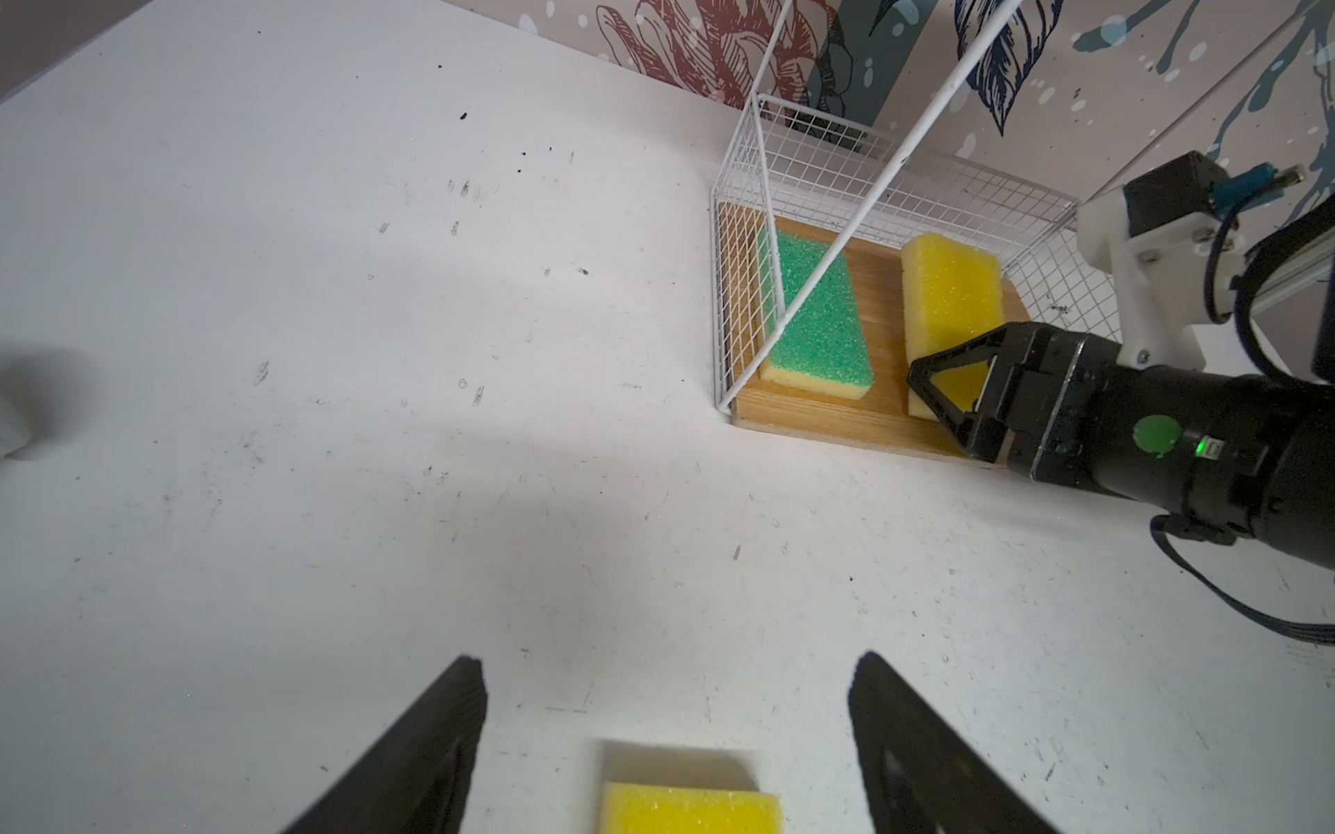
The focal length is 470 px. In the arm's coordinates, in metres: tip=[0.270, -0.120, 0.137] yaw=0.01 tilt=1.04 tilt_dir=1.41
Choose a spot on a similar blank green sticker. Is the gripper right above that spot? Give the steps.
Similar blank green sticker: pixel (1155, 436)
Going straight down, the gripper lands at: (575, 700)
Error right in the image ≈ 0.212 m
Error up in the image ≈ 0.083 m
Image right, in the arm's axes = (cos(yaw), sin(yaw)) = (cos(0.01), sin(0.01)) = (1.000, 0.010)
Image up, in the arm's axes = (-sin(yaw), cos(yaw)) = (-0.010, 1.000)
Move = error right × image right + error up × image up = 0.212 × (1.000, 0.010) + 0.083 × (-0.010, 1.000) = (0.211, 0.085) m
Target = tip + move = (0.270, -0.120) + (0.211, 0.085) = (0.481, -0.035) m
Length of the move = √(0.211² + 0.085²) = 0.227 m
Lined up (within 0.02 m)? 0.227 ≥ 0.02, so no
